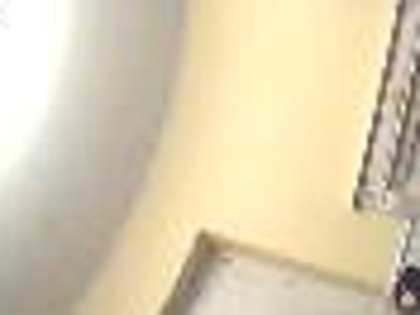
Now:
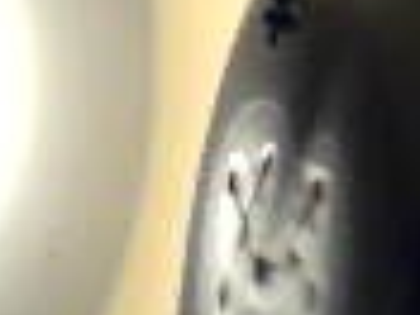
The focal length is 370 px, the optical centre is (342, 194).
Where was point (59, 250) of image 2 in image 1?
[56, 220]
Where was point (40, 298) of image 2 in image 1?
[29, 263]
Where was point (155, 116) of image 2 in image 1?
[172, 107]
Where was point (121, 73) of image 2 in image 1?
[148, 60]
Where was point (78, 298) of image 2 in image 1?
[66, 270]
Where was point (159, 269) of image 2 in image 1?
[151, 257]
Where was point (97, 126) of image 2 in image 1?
[116, 106]
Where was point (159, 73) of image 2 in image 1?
[184, 66]
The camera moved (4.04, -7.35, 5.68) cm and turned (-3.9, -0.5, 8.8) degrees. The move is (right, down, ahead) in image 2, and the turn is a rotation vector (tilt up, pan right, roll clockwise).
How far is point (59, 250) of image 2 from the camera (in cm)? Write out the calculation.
Match in image 1: (56, 220)
Lens distortion: too large to triangulate
Depth by eye ~ 273.7 cm
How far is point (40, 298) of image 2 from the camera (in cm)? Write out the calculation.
Match in image 1: (29, 263)
Lens distortion: too large to triangulate
Depth by eye ~ 253.1 cm
